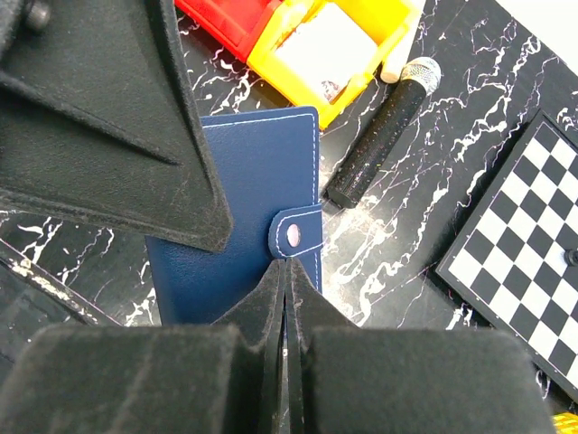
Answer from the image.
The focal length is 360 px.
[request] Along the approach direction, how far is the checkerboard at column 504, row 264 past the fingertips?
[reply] 0.174 meters
